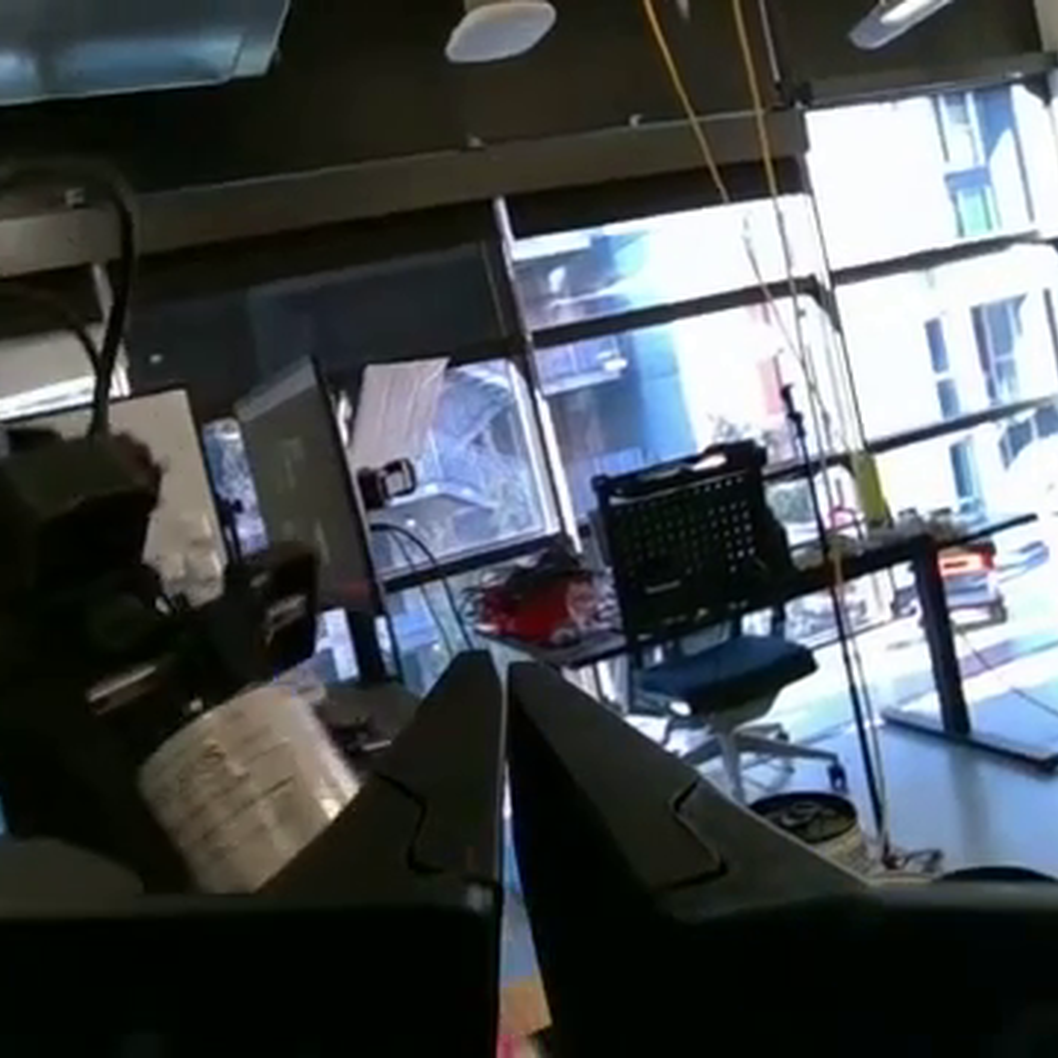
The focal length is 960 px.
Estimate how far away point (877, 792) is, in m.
2.901
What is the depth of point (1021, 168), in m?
4.253
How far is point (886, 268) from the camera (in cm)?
407.2
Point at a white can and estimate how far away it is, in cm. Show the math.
Position in the image: (248, 780)
Edges: (172, 838), (327, 738)
Apparent size = √((327 − 172)² + (838 − 738)²) = 184 px
True size ≈ 5.5 cm
Depth = focal length × true size / apparent size = 960 × 5.5 / 184 = 28.7 cm
